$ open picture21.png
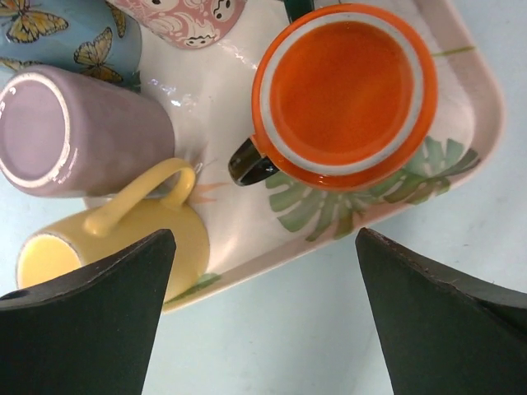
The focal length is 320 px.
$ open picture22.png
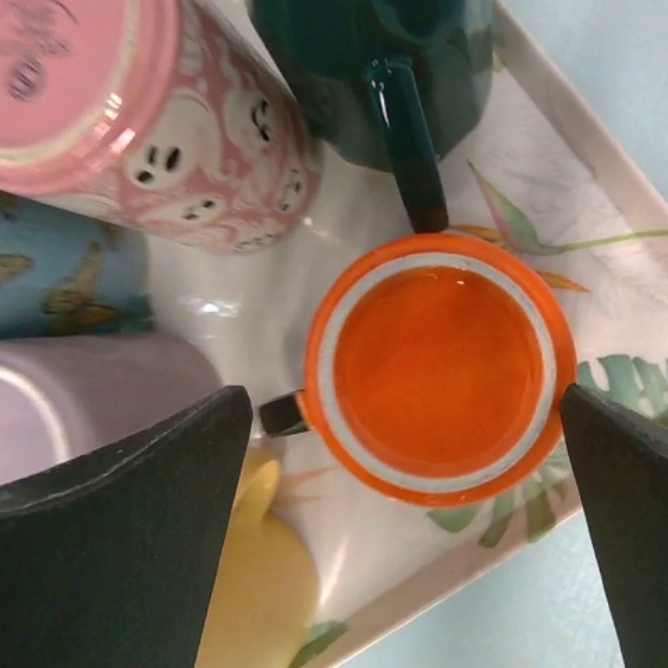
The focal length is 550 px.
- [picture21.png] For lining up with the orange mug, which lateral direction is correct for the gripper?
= right
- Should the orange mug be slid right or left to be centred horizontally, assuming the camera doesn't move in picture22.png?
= left
